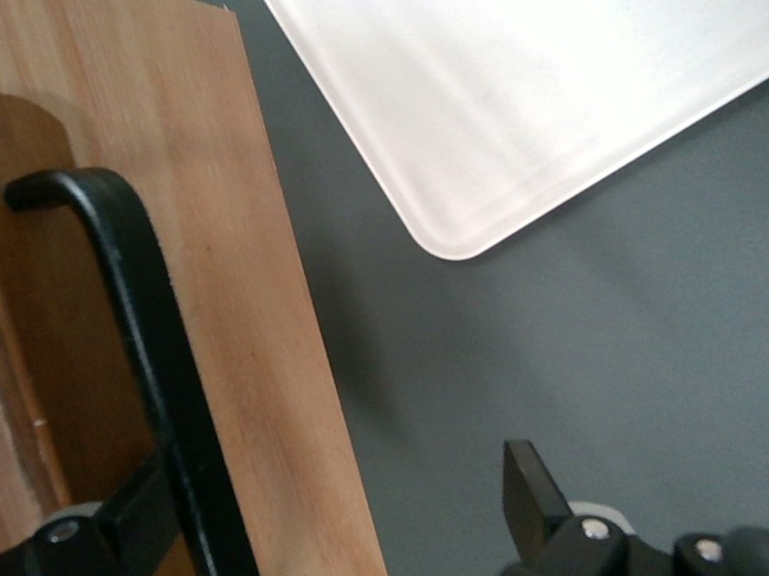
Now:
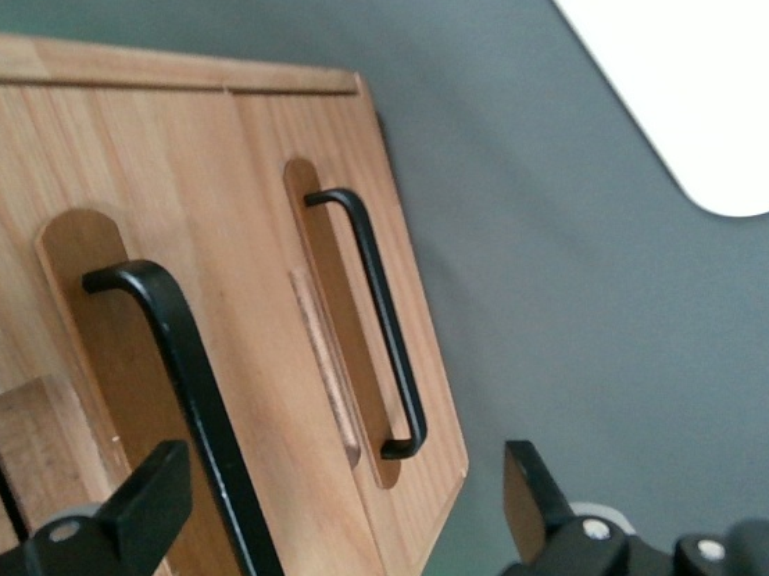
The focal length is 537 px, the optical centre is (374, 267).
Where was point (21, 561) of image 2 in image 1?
on the gripper
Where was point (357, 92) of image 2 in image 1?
hidden
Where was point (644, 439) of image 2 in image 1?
[410, 462]
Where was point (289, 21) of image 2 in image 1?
hidden
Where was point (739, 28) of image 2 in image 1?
[440, 94]
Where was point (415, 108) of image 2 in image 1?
hidden
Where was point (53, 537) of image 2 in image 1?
on the gripper
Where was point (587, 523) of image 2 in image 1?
on the gripper
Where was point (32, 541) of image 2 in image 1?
on the gripper
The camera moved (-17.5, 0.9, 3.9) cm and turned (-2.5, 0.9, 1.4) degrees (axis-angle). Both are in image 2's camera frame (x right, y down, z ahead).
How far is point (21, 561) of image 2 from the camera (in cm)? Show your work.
In image 1: it moves with the camera, so can't triangulate
Estimated depth ~ 9.8 cm
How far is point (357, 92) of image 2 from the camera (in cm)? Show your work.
In image 1: hidden, so can't triangulate
Estimated depth ~ 39.7 cm
